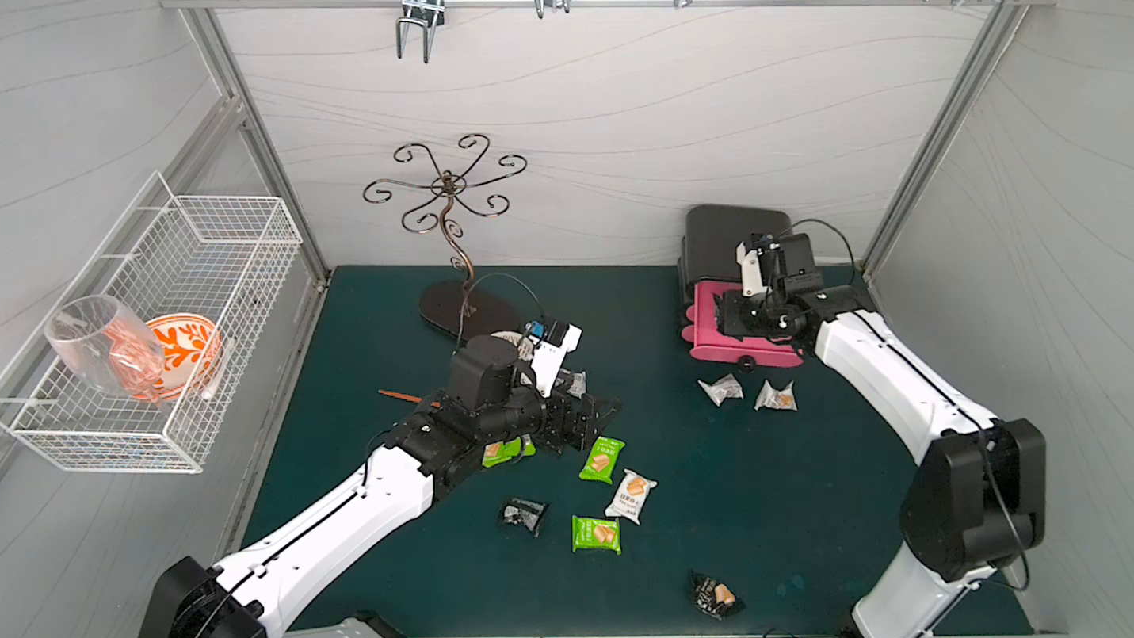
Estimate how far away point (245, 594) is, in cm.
42.4
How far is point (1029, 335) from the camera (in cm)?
82.8
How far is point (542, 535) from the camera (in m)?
0.868
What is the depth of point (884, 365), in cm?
56.3
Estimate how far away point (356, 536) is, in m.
0.487
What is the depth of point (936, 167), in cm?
105.9
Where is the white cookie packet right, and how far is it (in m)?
(783, 398), 1.007 m
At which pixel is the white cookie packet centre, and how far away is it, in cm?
(628, 500), 89.9 cm
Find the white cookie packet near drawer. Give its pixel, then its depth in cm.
(728, 386), 102.0 cm
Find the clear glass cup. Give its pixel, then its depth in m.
(89, 334), 0.493 m
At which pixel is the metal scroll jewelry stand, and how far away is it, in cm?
(466, 306), 114.5 cm
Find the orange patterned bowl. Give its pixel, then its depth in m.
(190, 345), 0.688 m
